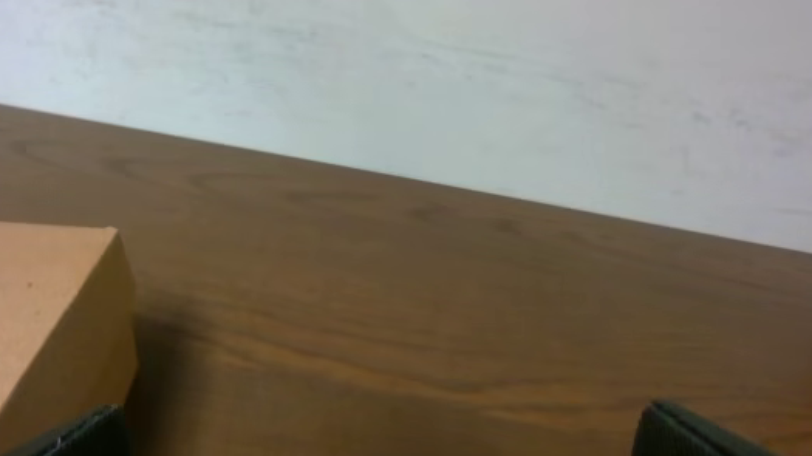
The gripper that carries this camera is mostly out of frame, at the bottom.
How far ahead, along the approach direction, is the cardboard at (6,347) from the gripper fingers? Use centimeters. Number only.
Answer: 7.4
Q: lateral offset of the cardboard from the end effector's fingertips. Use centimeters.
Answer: left by 12.8
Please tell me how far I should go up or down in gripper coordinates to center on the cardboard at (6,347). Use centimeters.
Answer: down by 3.0
